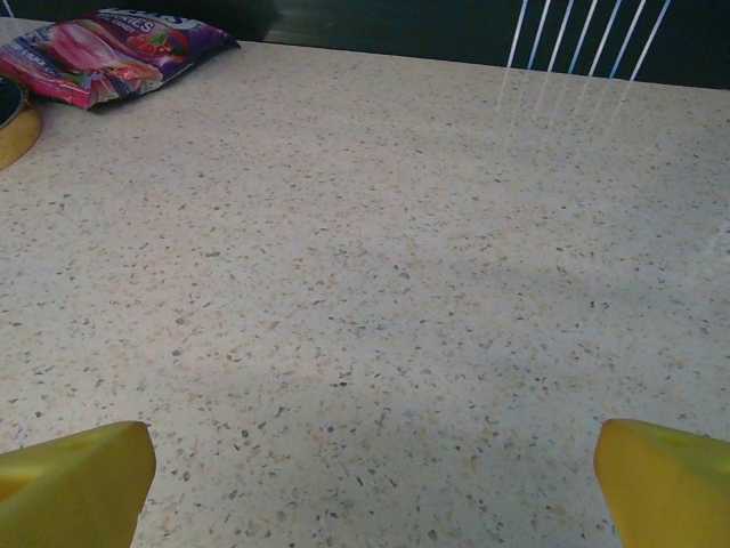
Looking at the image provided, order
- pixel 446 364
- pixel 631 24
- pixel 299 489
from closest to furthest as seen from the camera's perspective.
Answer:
pixel 299 489 → pixel 446 364 → pixel 631 24

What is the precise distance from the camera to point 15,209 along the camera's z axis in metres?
0.254

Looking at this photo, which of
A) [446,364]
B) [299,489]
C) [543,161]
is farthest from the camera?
[543,161]

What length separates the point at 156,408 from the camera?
177mm

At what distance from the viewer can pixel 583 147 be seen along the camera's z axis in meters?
0.318

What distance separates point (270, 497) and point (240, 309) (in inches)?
3.43

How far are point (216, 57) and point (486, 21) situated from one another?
0.244 meters

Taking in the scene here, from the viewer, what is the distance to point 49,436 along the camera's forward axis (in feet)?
0.551

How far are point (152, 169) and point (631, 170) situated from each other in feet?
1.042

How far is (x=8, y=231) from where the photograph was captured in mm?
243

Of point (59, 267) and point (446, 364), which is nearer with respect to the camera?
point (446, 364)

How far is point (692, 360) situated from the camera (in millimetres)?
200

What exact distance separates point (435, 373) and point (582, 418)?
61 mm

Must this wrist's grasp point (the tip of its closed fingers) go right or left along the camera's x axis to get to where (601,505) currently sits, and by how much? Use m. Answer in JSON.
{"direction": "right", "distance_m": 0.082}

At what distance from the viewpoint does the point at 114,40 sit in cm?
35.6

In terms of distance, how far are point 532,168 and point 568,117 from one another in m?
0.086

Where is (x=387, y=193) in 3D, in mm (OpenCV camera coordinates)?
(13, -52, 275)

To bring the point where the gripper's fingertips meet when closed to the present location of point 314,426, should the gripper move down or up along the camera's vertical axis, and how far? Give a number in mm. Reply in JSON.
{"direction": "down", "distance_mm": 23}

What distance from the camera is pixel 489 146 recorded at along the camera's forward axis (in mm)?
314

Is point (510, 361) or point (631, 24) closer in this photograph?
point (510, 361)

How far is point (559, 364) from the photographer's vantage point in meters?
0.196

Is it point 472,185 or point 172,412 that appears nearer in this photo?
point 172,412

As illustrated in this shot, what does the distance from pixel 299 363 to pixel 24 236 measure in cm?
17.4

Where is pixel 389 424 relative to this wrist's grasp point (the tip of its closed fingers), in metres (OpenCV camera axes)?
(0.008, 0.023, 0.082)

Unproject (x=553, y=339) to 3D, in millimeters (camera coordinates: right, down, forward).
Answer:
(86, 28, 205)

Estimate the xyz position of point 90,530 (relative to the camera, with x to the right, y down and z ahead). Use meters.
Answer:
(-0.047, 0.043, 0.075)

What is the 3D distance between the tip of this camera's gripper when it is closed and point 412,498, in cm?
7.9
